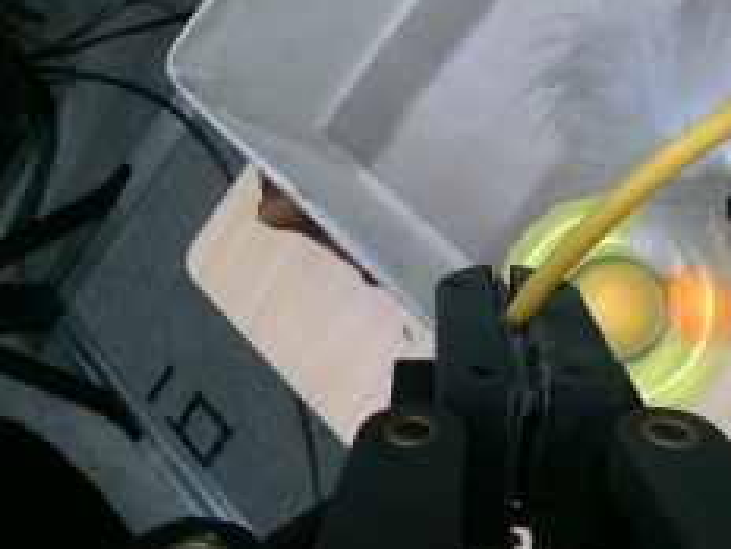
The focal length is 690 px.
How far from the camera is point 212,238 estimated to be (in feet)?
2.184

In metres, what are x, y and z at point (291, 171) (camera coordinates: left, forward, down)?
(0.044, 0.426, -0.062)

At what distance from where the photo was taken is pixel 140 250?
154.2 cm

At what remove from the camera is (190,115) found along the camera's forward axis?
4.892ft

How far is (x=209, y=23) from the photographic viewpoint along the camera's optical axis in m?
0.449

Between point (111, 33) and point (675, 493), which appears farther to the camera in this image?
point (111, 33)

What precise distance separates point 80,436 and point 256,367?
19.49 inches

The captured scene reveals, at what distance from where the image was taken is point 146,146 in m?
1.542

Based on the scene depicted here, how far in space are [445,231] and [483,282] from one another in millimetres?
420

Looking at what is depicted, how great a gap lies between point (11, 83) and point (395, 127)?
4.414 ft

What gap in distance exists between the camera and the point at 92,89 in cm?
162.9

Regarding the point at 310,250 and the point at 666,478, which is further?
the point at 310,250

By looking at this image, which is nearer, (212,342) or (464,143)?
(464,143)

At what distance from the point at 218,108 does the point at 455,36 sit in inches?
8.28

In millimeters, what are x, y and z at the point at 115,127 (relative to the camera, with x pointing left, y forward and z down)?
(550, 1594, -325)

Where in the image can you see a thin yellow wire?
[634,200]

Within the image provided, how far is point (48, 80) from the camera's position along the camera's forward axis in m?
1.691

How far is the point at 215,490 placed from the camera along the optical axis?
4.724ft
